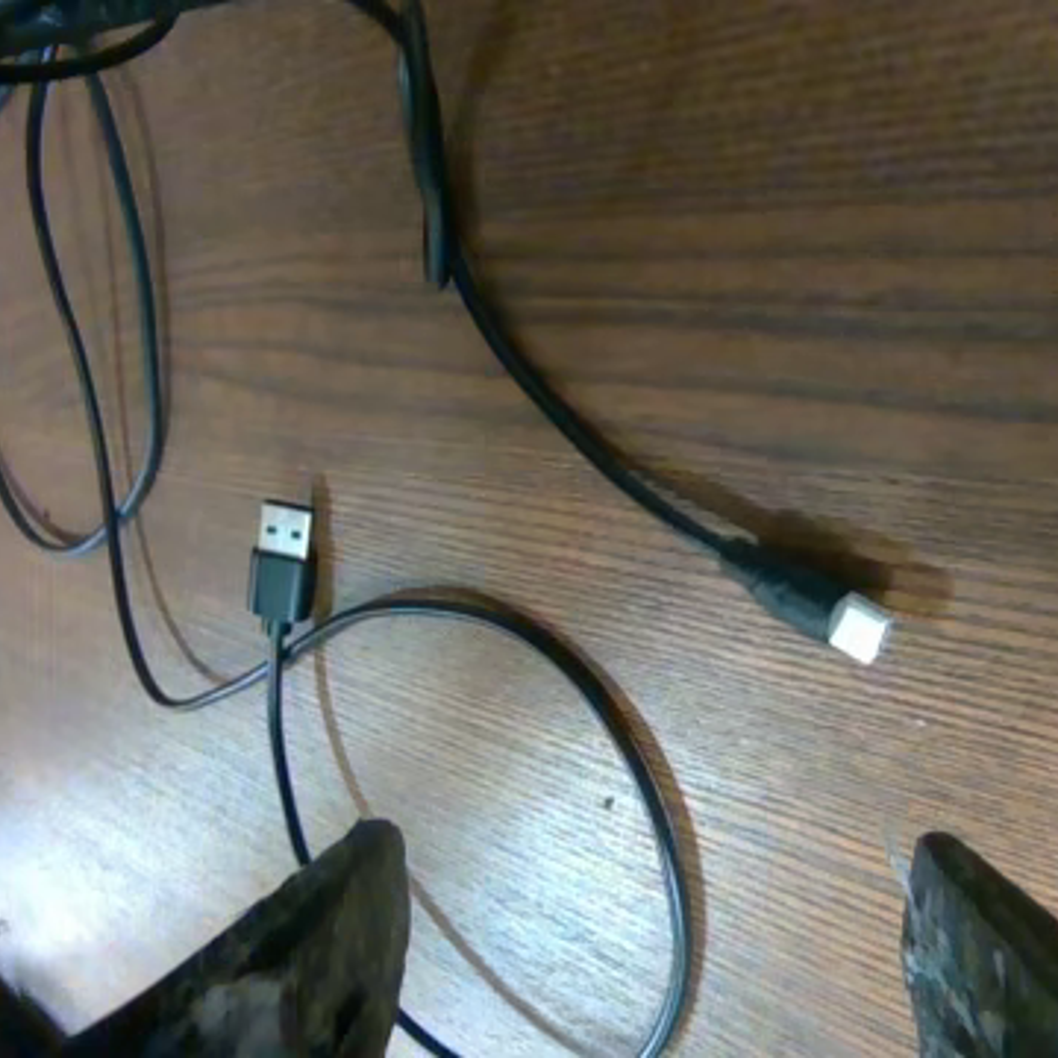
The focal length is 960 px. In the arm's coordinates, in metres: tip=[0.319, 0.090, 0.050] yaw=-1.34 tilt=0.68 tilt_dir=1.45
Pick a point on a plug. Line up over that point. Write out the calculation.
Plug: at (794, 589)
Where the gripper would land: (910, 696)
Offset right in the image: about -0.016 m
Offset up in the image: about 0.015 m
Image right, in the arm's axes = (cos(yaw), sin(yaw)) = (cos(-1.34), sin(-1.34)) = (0.229, -0.973)
Image up, in the arm's axes = (-sin(yaw), cos(yaw)) = (0.973, 0.229)
Move = offset right * image right + offset up * image up = -0.016 * (0.229, -0.973) + 0.015 * (0.973, 0.229) = (0.011, 0.019) m
New position = tip + move = (0.319, 0.090) + (0.011, 0.019) = (0.330, 0.109) m
Distance to move = sqrt(0.011^2 + 0.019^2) = 0.022 m
Lined up to begin with (within 0.02 m)? 0.022 >= 0.02, so no
